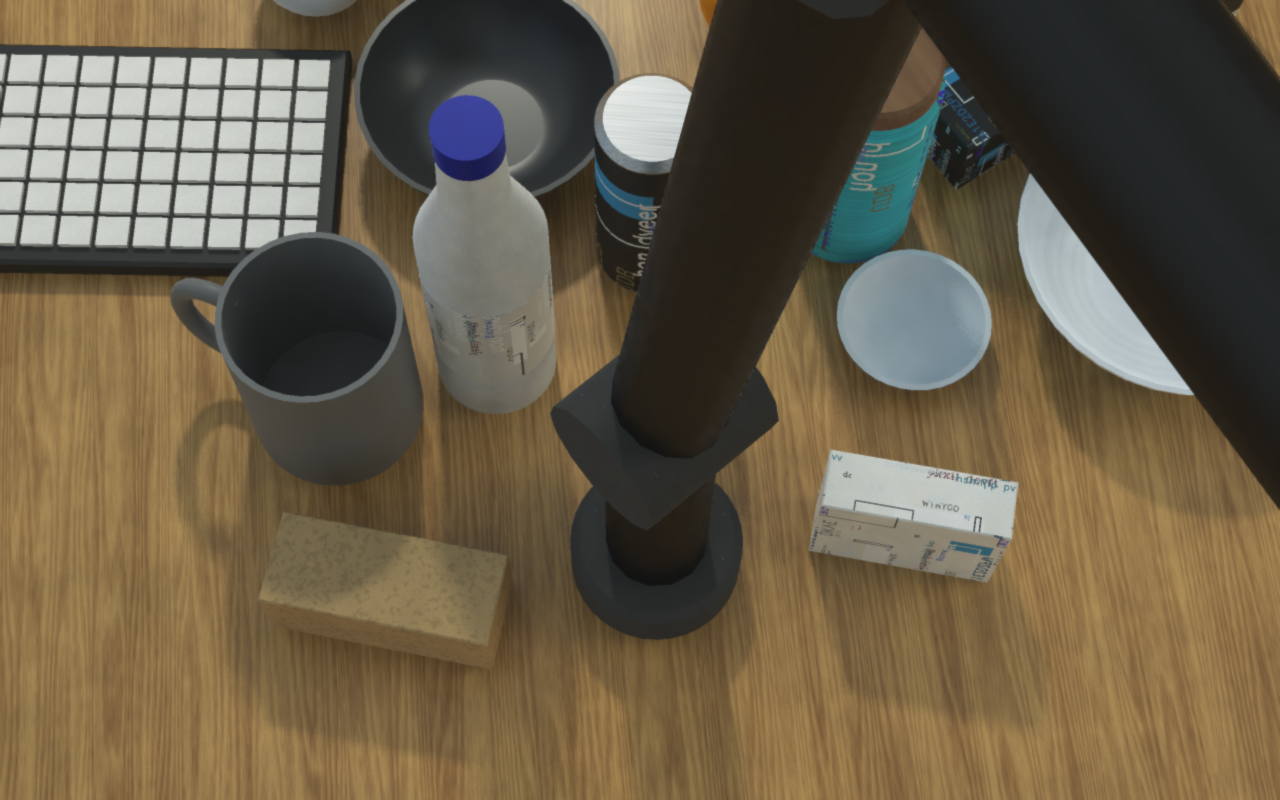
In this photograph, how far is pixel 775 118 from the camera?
0.484m

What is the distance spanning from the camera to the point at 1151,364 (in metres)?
1.008

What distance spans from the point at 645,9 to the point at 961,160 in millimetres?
197

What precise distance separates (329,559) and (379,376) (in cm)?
9.3

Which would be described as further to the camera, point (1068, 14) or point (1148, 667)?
point (1148, 667)

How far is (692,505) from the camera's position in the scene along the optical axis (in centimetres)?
84.3

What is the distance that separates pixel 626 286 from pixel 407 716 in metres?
0.244

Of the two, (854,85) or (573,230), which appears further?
(573,230)

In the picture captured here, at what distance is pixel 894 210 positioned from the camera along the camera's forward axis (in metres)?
0.991

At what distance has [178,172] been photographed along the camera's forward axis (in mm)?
1039

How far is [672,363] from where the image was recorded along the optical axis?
67.1cm

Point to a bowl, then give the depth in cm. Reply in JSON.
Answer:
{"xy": [497, 63], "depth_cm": 107.7}

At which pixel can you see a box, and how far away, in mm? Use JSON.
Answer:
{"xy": [387, 590], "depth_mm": 924}

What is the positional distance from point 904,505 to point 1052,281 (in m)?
0.170

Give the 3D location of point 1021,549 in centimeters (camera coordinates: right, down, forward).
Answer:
(18.6, 7.3, 98.1)

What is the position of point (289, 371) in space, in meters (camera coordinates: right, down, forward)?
(-0.176, -0.014, 1.008)

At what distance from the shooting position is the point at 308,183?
1.036 m

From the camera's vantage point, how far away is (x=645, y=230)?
96.2 cm

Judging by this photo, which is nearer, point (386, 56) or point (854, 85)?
point (854, 85)
